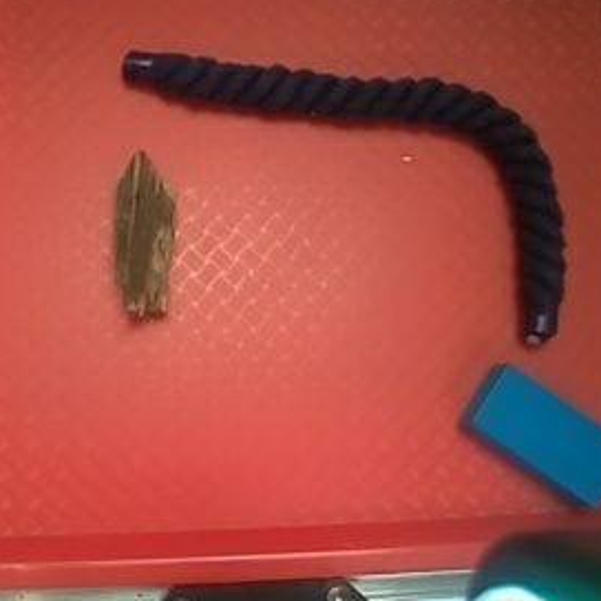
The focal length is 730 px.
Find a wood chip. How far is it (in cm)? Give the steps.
Location: (146, 237)
Edge pixels: (145, 153), (145, 317)
Size in the image = 317 - 153 = 164 px
Actual size ~ 6.4 cm
Distance from the camera = focal length * actual size / size in the image = 730 * 6.4 / 164 = 28.5 cm
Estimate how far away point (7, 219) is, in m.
0.288
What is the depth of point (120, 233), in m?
0.286
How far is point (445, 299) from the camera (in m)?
0.291
